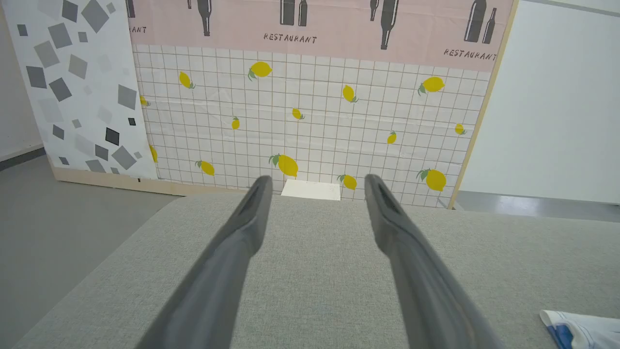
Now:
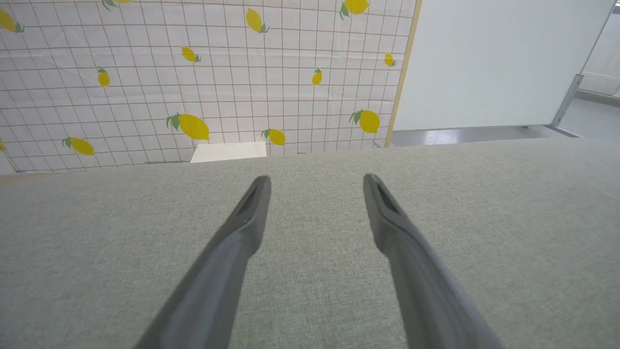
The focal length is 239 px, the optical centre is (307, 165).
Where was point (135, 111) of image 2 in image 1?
[250, 148]
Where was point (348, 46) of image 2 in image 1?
[422, 115]
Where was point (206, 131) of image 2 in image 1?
[295, 170]
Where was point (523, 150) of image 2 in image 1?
[570, 229]
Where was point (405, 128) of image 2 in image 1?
[474, 189]
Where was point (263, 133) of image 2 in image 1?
[339, 177]
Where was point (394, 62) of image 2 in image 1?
[464, 131]
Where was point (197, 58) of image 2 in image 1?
[302, 116]
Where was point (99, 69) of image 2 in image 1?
[234, 117]
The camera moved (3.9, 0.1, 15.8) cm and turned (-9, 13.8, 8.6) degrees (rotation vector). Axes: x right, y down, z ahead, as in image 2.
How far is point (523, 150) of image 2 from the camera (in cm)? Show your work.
Match in image 1: (570, 229)
Lens distortion: too large to triangulate
Depth ≈ 34.8 cm
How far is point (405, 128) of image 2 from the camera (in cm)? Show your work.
Match in image 1: (474, 189)
Lens distortion: small
Without the rotation = (474, 189) rotated by (9, -13.8, -8.6) degrees = (399, 132)
Shift in x = 399 − 405 = -6 px, too small to triangulate
Depth ≈ 110.7 cm
